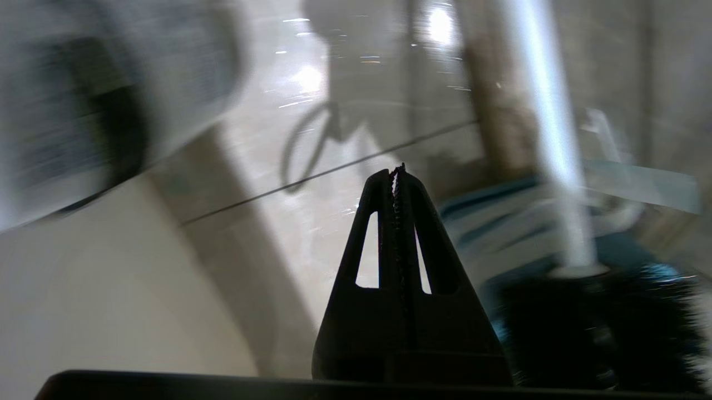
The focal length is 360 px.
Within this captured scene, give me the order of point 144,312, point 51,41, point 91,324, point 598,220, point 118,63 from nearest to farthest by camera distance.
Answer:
1. point 51,41
2. point 118,63
3. point 598,220
4. point 91,324
5. point 144,312

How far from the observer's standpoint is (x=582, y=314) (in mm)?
182

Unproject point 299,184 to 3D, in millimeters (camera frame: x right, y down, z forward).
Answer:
(-53, -16, 341)

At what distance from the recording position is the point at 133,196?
331mm

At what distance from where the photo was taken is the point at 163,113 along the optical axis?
0.191 meters

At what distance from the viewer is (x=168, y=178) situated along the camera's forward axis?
339 millimetres

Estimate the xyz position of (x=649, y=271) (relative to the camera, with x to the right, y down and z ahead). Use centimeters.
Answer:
(14.6, 3.5, 17.7)

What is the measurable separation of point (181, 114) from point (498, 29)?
22.9cm

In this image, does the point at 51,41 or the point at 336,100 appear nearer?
the point at 51,41

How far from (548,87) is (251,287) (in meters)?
0.336

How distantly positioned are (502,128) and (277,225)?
224 mm

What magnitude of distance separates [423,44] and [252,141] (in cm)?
16.9

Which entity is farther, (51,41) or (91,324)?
(91,324)

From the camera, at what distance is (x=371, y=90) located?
0.306m

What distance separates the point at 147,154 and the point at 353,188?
0.192 m

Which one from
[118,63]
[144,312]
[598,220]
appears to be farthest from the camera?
[144,312]

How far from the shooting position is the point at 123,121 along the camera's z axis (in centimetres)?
15.8

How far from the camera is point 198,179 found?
33.9 centimetres

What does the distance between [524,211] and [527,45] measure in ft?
0.400

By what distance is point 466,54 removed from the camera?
0.293m

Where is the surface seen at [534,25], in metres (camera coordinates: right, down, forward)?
(0.130, -0.127, 0.259)

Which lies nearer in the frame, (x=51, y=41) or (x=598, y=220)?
(x=51, y=41)

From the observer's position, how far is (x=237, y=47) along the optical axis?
292mm
